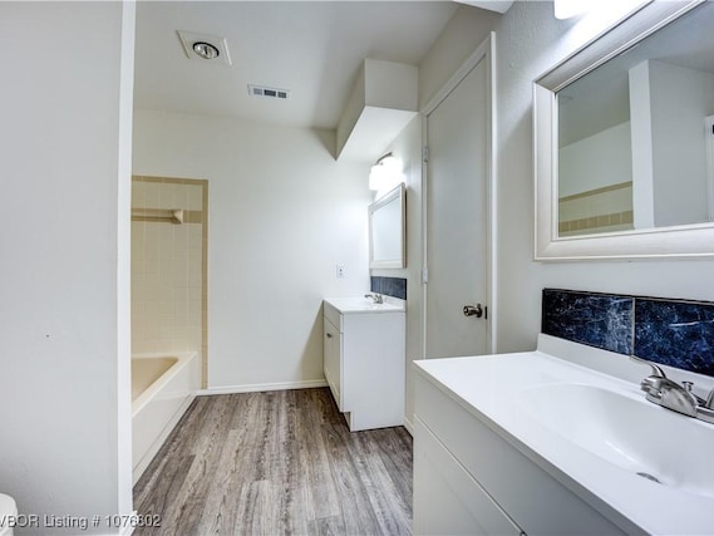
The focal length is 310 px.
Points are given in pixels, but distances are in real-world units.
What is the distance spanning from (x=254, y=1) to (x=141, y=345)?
266 centimetres

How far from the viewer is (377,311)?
216 cm

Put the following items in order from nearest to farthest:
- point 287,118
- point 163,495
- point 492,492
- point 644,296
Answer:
1. point 492,492
2. point 644,296
3. point 163,495
4. point 287,118

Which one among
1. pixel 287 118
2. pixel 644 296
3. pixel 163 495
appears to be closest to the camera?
pixel 644 296

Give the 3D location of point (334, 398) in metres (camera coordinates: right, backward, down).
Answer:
(-0.18, -2.59, 1.09)

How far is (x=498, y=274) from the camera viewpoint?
127 centimetres

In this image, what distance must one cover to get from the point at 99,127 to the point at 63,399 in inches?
39.7

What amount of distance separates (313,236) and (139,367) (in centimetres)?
182

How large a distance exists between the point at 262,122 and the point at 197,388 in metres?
2.45

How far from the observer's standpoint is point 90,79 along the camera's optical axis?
1184 millimetres

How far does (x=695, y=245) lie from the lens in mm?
632

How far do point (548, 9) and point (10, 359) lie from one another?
7.31 ft

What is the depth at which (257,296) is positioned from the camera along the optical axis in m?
2.88

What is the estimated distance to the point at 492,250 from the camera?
1293 millimetres

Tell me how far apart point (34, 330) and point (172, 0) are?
5.30 ft

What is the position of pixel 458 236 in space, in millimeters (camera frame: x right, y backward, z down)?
(530, -1580, -162)

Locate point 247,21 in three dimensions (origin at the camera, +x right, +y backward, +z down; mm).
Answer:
(-583, -1685, -1324)

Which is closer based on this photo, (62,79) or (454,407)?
(454,407)

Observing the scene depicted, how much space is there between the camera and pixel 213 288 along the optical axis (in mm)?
2801

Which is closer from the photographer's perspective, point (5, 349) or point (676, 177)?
point (676, 177)

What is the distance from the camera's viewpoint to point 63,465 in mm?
1166

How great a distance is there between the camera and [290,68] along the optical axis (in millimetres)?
2065
